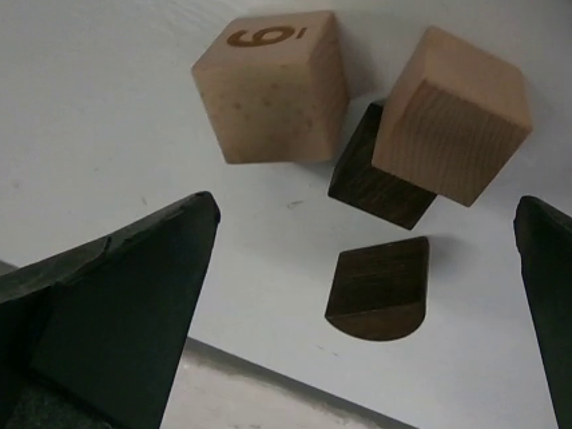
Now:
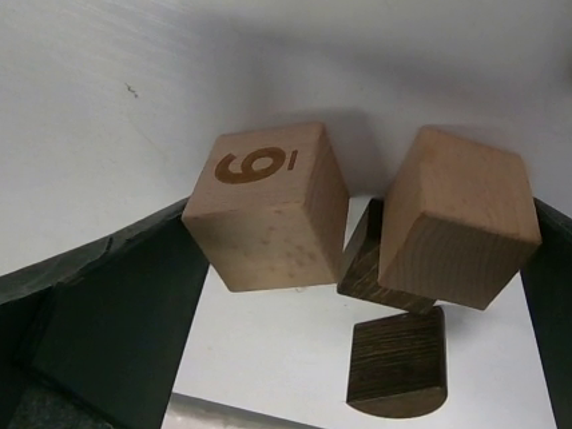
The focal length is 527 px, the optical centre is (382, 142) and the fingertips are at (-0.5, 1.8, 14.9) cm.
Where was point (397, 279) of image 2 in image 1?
[391, 158]
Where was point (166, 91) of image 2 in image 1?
out of view
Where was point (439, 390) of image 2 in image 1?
[417, 307]
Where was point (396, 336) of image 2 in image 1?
[380, 261]
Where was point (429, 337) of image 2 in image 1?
[413, 262]
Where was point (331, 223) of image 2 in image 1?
[331, 102]
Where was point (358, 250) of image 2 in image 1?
[354, 146]
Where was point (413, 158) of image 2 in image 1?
[418, 50]
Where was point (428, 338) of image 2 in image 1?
[411, 263]
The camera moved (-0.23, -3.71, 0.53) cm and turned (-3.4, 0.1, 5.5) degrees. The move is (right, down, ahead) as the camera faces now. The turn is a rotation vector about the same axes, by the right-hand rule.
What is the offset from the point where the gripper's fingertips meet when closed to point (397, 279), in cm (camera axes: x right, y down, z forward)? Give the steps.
Same point in image 1: (391, 158)
Lens distortion: small
Corrected for the turn = (391, 158) rotated by (3.4, -0.1, -5.5) degrees = (390, 126)
Shift in y = 126 - 279 = -153 px
Pixels from centre = 126 - 142 = -16 px
Depth = (focal length × move down - pixels from centre × move ahead) / shift = (527 × (-3.71) - (-16) × 0.53) / (-153) = (-1955.17 - (-8.48)) / (-153) = -1946.69 / (-153) = 12.7 cm
Right of the camera = (x - centre x) × depth / focal length = (397 - 382) × 12.7 / 527 = 0.4 cm
Down from the camera = (y - centre y) × depth / focal length = (279 - 142) × 12.7 / 527 = 3.3 cm
From the fingertips = (right, down, depth) - fingertips = (0.4, 3.3, 12.7) - (-0.5, 1.8, 14.9) = (0.9, 1.5, -2.2) cm
Would the fingertips close on that exact spot? maybe
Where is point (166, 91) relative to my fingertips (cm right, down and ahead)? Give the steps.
Same point in image 1: out of view, so can't triangulate
Depth ≈ 13.1 cm
Right of the camera = (x - centre x) × depth / focal length = (166 - 382) × 13.1 / 527 = -5.4 cm
Down from the camera = (y - centre y) × depth / focal length = (91 - 142) × 13.1 / 527 = -1.3 cm
From the fingertips = (right, down, depth) - fingertips = (-5.4, -1.3, 13.1) - (-0.5, 1.8, 14.9) = (-4.9, -3.1, -1.8) cm
Would the fingertips close on that exact spot? no
